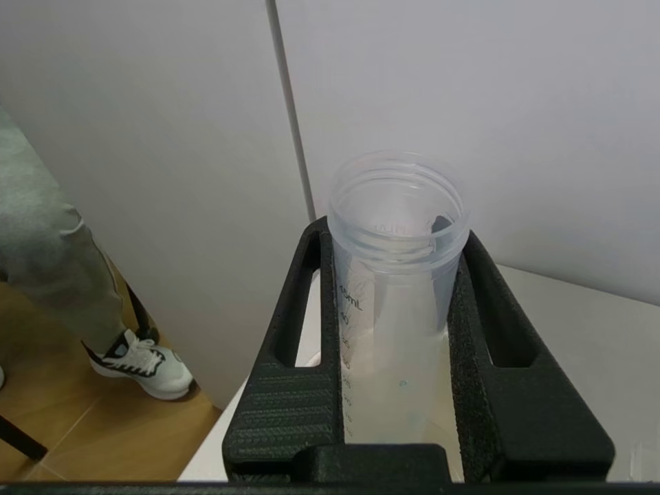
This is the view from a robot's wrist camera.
Q1. Please tell me the depth of the point at (x=623, y=195) as seen from the camera. (Unit: centimeters) Use a full sentence.
A1. The depth of the point at (x=623, y=195) is 23.4cm.

Q2. please estimate depth for the point at (x=24, y=449)
(Unit: centimeters) Use a full sentence.
A2. The camera sees the point at (x=24, y=449) at a depth of 101.2cm.

Q3. Given the point at (x=25, y=268) and the point at (x=584, y=334), return the one closer to the camera. Use a full sentence.
A3. Between the point at (x=25, y=268) and the point at (x=584, y=334), the one closer to the camera is the point at (x=584, y=334).

Q4. Need the farther of the point at (x=310, y=56) and the point at (x=298, y=194) from the camera. Use a full sentence.
A4. Between the point at (x=310, y=56) and the point at (x=298, y=194), the more distant from the lens is the point at (x=298, y=194).

